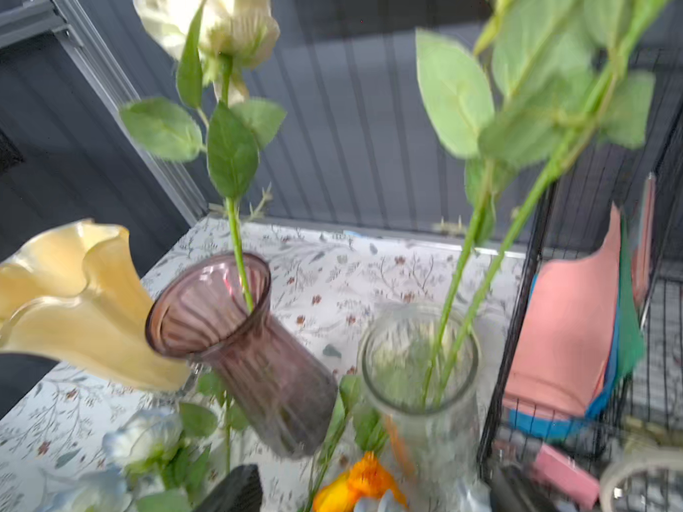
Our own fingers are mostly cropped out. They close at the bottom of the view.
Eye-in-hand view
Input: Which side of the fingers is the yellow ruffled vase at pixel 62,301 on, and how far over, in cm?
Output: Maybe 26 centimeters left.
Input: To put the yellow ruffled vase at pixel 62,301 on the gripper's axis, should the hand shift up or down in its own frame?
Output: It's down.
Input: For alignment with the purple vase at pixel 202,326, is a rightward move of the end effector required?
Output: No
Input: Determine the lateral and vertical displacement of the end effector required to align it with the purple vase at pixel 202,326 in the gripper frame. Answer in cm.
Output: Move 15 centimeters left and 6 centimeters down.
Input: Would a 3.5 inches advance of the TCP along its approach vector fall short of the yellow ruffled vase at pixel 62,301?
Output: Yes
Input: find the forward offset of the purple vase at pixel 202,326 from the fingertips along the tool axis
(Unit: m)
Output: Still 0.17 meters.
